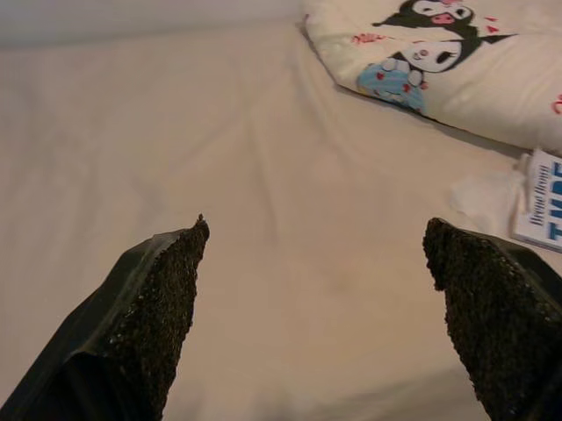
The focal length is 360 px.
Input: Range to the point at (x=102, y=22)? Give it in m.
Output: 0.888 metres.
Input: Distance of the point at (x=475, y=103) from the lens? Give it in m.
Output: 0.525 metres.
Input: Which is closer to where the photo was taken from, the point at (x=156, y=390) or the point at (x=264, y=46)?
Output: The point at (x=156, y=390).
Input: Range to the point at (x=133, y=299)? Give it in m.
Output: 0.065 metres.
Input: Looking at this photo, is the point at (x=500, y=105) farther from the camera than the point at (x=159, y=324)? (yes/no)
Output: Yes.
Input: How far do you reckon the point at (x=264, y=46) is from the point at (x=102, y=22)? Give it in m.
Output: 0.421 metres.
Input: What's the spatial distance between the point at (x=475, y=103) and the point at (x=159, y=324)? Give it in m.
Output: 0.579 metres.
